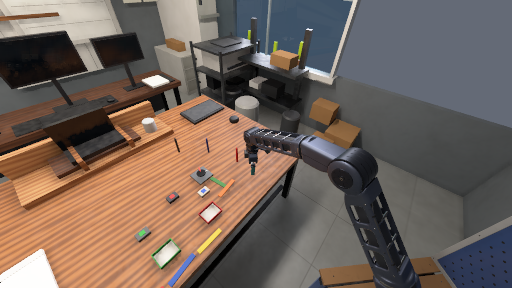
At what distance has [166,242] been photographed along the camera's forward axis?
1025 millimetres

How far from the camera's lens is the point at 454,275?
87.1cm

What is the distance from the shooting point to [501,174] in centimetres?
189.3

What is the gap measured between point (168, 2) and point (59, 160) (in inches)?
122.60

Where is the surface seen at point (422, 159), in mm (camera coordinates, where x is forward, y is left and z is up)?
(2328, -2050, -191)

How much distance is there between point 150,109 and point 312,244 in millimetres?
1976

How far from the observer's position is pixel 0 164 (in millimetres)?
1164

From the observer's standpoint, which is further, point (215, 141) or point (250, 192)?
point (215, 141)

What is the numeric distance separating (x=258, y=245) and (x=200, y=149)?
103.9 centimetres

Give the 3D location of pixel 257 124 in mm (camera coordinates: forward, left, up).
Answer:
(1896, -15, 196)

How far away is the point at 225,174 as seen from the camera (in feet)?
4.65

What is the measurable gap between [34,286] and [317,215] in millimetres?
2026

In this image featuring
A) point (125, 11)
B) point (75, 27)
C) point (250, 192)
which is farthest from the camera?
point (125, 11)

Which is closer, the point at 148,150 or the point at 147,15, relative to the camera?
the point at 148,150

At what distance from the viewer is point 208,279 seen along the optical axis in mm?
1554

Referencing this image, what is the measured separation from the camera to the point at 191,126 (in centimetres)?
182.5

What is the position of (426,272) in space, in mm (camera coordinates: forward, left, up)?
(922, -831, -626)

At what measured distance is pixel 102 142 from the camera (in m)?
1.44

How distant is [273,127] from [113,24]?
303.5 cm

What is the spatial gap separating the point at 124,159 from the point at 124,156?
0.091 ft

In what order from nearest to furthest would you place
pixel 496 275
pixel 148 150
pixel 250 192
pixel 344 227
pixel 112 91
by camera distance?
pixel 496 275 → pixel 250 192 → pixel 148 150 → pixel 344 227 → pixel 112 91

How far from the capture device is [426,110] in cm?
206.0

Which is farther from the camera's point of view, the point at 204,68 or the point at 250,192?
the point at 204,68
